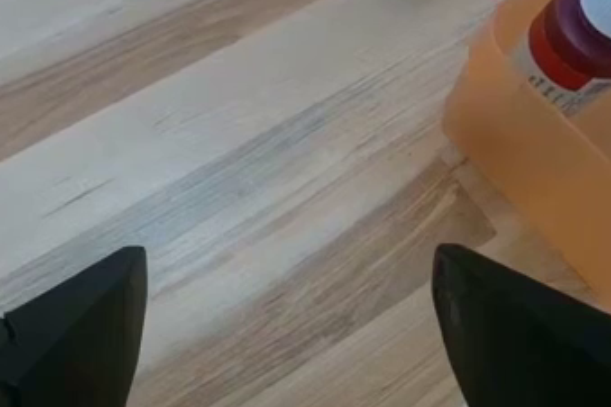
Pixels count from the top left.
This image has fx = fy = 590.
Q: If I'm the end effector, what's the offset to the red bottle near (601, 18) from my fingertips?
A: 0.097 m right, then 0.040 m up, then 0.083 m forward
